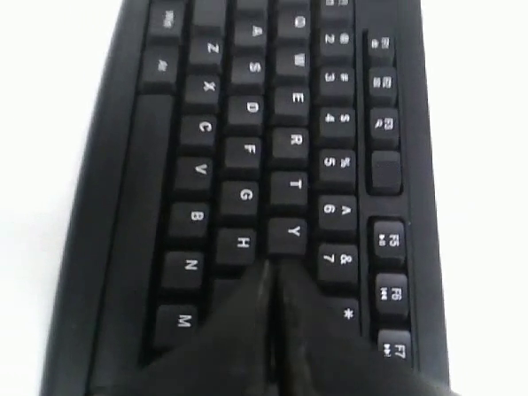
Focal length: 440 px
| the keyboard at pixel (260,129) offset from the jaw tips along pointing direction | 7.7 centimetres |
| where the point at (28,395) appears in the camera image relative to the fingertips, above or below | below |
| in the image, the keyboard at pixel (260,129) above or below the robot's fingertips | above |
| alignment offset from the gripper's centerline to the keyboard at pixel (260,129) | left 0.4 centimetres / up 3.4 centimetres |
